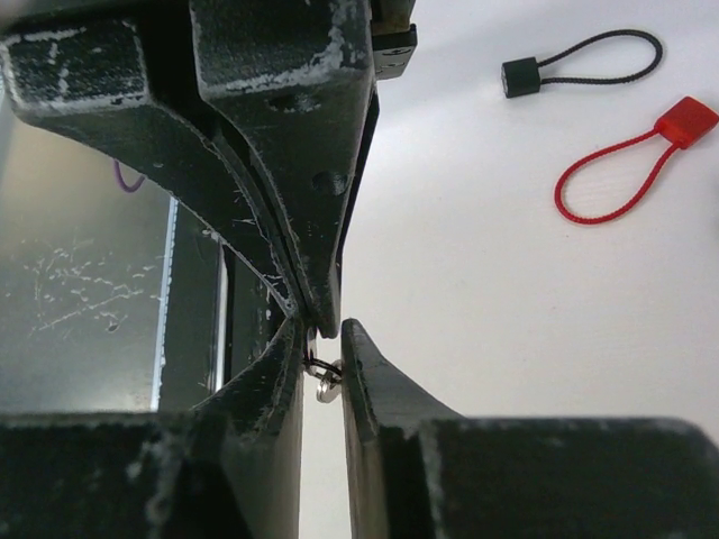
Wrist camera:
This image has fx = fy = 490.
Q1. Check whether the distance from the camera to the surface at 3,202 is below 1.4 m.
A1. Yes

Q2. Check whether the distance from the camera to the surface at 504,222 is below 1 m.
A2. Yes

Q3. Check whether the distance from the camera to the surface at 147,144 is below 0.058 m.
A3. No

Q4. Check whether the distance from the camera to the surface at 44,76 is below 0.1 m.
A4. Yes

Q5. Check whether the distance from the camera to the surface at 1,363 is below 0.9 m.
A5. Yes

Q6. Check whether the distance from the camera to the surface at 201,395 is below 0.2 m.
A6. No

